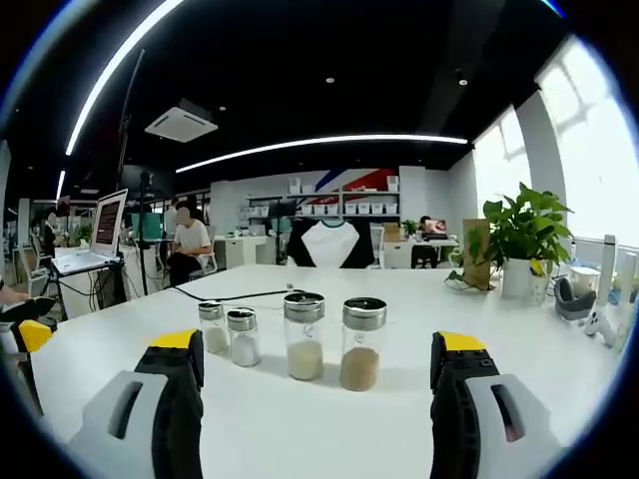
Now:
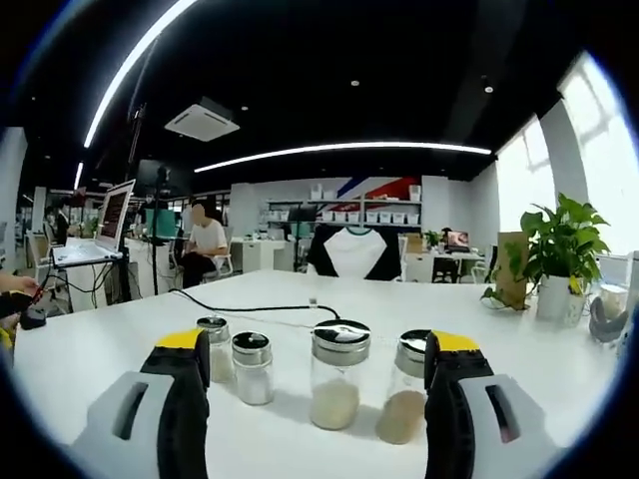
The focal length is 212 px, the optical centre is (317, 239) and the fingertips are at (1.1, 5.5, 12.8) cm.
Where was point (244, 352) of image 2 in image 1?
[235, 320]
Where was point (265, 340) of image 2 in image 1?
[251, 313]
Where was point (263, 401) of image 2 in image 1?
[251, 363]
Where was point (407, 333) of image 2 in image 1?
[354, 301]
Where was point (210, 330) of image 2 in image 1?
[209, 310]
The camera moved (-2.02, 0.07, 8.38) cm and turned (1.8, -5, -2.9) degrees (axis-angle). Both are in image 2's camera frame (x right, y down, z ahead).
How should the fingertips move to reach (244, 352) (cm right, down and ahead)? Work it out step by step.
In image 1: (235, 320)
Lens distortion: too large to triangulate
Estimated depth ≈ 18.8 cm
Right of the camera ≈ -7.6 cm
Down from the camera ≈ 11.8 cm
From the fingertips = (right, down, depth) − fingertips = (-7.6, 11.8, 18.8) − (1.1, 5.5, 12.8) = (-8.7, 6.3, 6.0) cm
Between the fingers? no
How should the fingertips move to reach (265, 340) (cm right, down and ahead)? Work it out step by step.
In image 1: (251, 313)
Lens distortion: too large to triangulate
Estimated depth ≈ 20.8 cm
Right of the camera ≈ -5.7 cm
Down from the camera ≈ 11.2 cm
From the fingertips = (right, down, depth) − fingertips = (-5.7, 11.2, 20.8) − (1.1, 5.5, 12.8) = (-6.8, 5.7, 8.0) cm
Between the fingers? no
